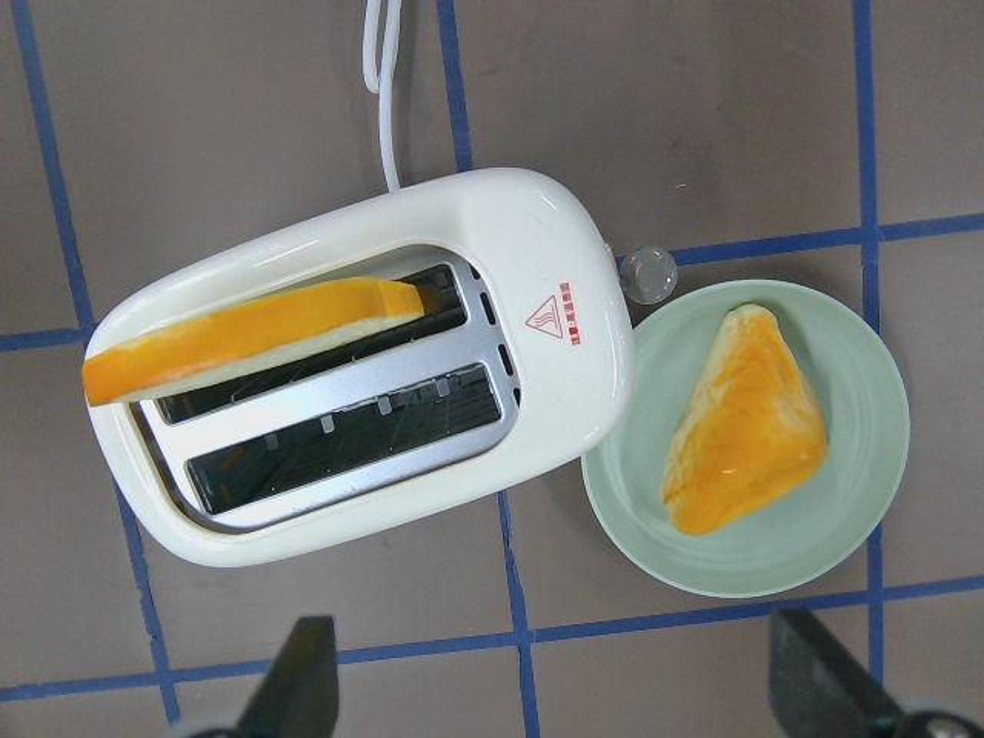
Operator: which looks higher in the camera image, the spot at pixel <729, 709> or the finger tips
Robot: the finger tips
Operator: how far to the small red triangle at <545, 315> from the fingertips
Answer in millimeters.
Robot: 141 mm
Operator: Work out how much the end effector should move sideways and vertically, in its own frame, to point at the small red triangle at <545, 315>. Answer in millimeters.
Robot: right by 7 mm / up by 65 mm
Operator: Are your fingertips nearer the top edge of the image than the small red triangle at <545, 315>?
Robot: no
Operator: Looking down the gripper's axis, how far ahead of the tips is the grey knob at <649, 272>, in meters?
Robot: 0.150 m
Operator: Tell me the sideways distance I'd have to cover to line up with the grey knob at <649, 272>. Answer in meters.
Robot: right by 0.052 m
